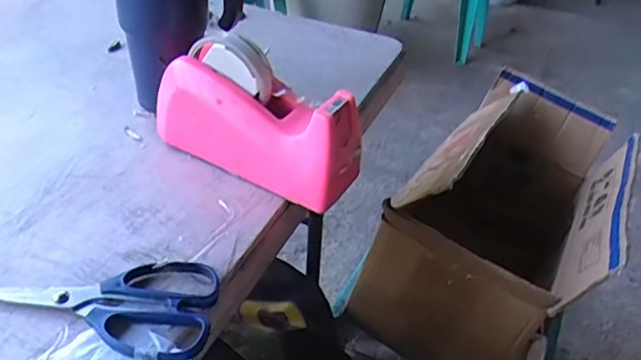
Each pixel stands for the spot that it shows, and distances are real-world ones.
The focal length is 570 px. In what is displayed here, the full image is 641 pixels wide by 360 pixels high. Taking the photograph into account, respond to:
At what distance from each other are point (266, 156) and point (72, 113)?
0.815ft

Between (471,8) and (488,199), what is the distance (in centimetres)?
87.4

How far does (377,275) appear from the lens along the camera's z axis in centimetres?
81.2

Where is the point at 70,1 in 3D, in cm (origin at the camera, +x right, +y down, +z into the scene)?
(-35.7, -25.6, 81.3)

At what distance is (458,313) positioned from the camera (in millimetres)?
784

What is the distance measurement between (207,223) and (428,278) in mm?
403

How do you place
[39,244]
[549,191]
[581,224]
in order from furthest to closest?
1. [549,191]
2. [581,224]
3. [39,244]

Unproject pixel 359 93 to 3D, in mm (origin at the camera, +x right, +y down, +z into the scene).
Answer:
(50, -111, 726)

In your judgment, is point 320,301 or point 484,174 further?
point 484,174

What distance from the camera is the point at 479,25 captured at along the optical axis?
2.010 metres

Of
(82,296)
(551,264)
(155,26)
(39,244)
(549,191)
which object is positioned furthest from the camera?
(549,191)

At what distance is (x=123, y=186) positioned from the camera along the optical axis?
1.674 ft

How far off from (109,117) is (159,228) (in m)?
0.187

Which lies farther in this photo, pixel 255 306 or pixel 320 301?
pixel 320 301

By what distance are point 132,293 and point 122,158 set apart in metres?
0.178

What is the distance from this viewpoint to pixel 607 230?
2.500 feet

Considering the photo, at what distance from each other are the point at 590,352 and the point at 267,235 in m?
1.089

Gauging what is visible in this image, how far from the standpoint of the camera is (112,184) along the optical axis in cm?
51.2

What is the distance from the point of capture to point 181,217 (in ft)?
1.597

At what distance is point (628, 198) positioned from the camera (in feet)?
2.577

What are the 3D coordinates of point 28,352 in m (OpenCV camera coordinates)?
(-0.193, 0.114, 0.375)

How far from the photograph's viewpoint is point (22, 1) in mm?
825

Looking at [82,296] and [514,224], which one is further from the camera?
[514,224]
